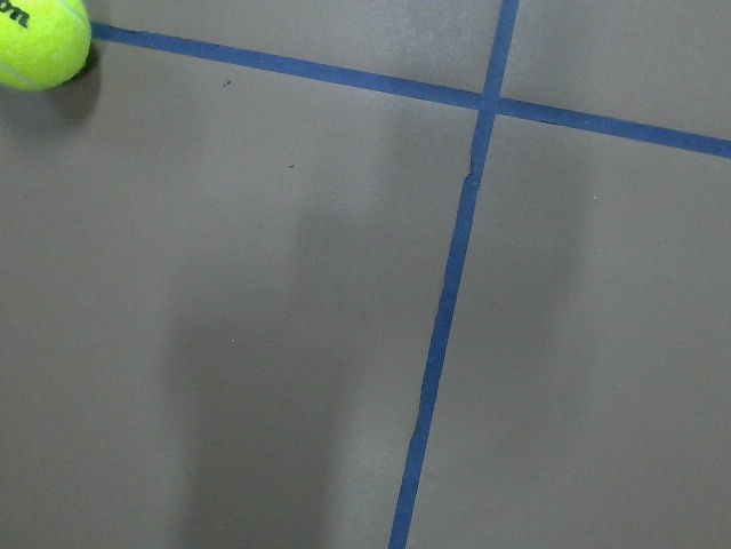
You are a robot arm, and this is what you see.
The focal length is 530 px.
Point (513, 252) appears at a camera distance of 31.5 cm.
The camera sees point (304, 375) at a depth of 31.9 cm.
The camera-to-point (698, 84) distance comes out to 31.1 cm.
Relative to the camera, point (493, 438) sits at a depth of 31.4 cm.
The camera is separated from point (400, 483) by 31.6 cm.
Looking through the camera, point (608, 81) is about 31.4 cm away.
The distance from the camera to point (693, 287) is 31.0 cm.
